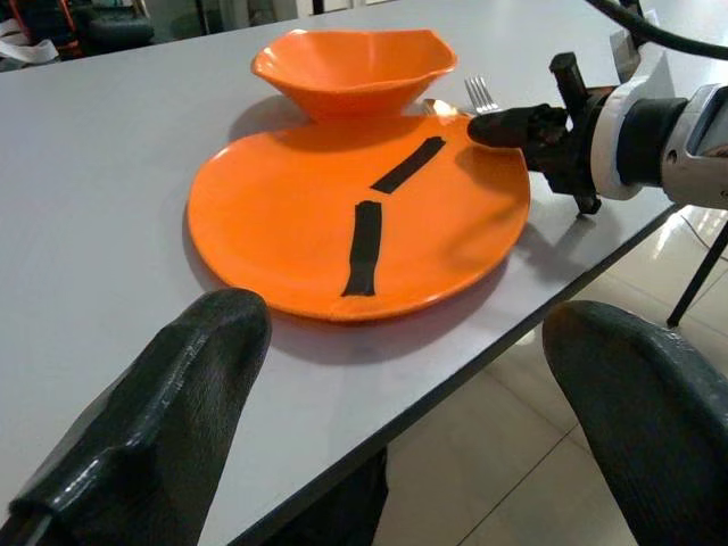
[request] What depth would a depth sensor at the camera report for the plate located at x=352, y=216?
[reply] 310 millimeters
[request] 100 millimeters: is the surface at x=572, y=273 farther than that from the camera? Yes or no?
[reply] yes
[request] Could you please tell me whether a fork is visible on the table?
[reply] Yes, its tines are visible.
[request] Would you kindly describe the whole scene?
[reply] An orange plate marked with two strips of black tape sits on a pale grey table, with an orange bowl behind it and part of a fork nearby. A robotic arm with a black gripper reaches in from the right to the plate's edge, while two dark gripper fingers show in the foreground. Shiny floor tiles can be seen beyond the table's edge.
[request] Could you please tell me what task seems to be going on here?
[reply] Robot grippers appear to be handling or arranging tableware on a table.
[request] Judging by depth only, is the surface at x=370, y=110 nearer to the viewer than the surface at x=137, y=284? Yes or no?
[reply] no
